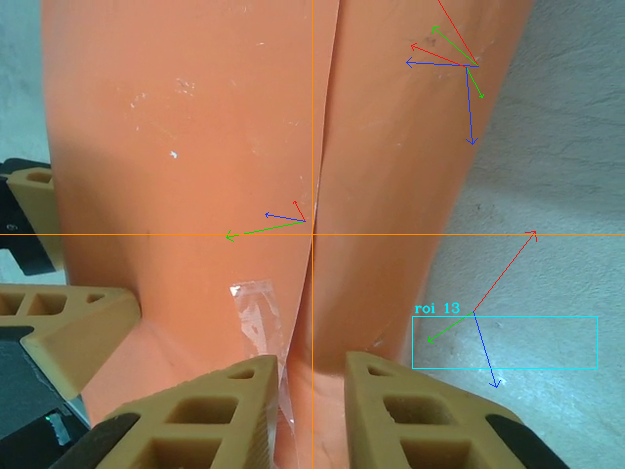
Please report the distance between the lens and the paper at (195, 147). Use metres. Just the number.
0.109

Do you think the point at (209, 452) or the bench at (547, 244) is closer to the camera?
point at (209, 452)

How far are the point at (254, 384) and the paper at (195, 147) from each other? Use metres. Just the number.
0.067

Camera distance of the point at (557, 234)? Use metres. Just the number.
0.122

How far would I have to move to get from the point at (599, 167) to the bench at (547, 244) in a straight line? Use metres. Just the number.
0.027

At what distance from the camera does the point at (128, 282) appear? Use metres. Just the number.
0.152

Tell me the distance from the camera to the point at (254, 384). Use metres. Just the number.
0.075

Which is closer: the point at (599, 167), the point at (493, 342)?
point at (599, 167)

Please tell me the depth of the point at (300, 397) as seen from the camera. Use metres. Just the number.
0.106

